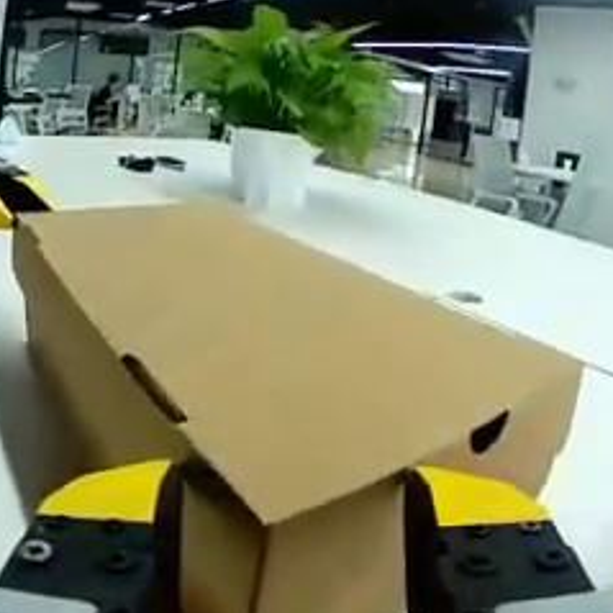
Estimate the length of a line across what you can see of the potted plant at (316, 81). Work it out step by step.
True size ≈ 26.0 cm
Opposite edges: (228, 125), (368, 56)
Size in the image = √((368 − 228)² + (125 − 56)²) = 156 px
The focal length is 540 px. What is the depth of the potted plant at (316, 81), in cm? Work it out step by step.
Distance = focal length × true size ÷ size in the image = 540 × 26.0 ÷ 156 = 90.0 cm
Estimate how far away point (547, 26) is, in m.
4.637
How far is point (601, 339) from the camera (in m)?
0.460
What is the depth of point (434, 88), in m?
5.130
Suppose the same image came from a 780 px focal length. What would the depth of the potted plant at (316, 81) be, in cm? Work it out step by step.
Distance = focal length × true size ÷ size in the image = 780 × 26.0 ÷ 156 = 130.0 cm
